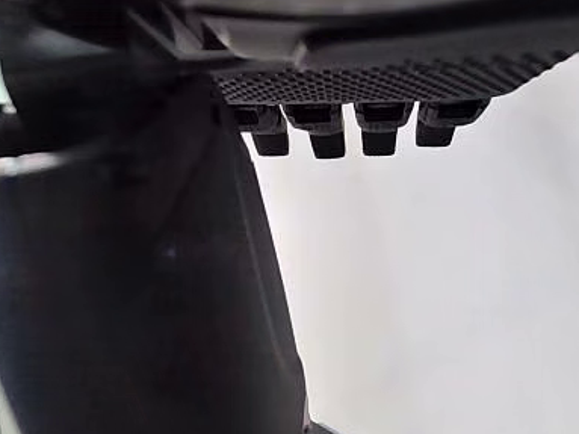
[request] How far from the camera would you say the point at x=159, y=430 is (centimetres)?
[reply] 5.6
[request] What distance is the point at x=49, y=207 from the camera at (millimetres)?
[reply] 49
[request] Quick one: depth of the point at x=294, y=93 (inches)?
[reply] 3.2
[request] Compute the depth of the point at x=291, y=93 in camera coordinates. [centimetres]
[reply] 8.2
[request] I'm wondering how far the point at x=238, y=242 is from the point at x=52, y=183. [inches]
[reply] 0.9
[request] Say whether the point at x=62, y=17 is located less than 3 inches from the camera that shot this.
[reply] yes
